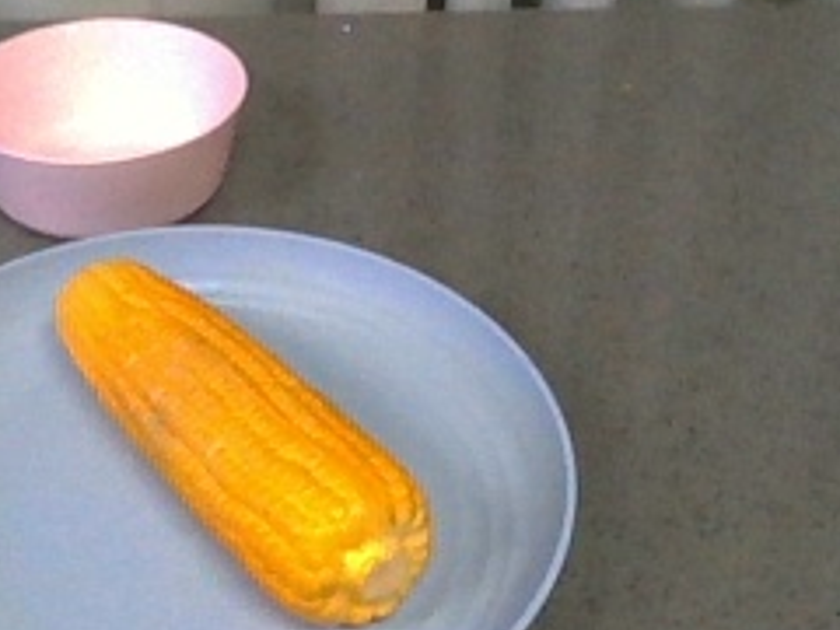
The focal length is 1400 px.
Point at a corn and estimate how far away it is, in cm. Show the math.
Location: (267, 460)
Opposite edges: (180, 496), (299, 377)
Apparent size = sqrt((299 - 180)**2 + (496 - 377)**2) = 168 px
Real size ~ 4.8 cm
Distance = focal length * real size / apparent size = 1400 * 4.8 / 168 = 40.0 cm
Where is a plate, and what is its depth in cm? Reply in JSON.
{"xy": [5, 565], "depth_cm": 40.3}
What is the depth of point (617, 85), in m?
0.667
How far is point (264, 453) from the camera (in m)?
0.382
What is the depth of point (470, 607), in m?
0.381
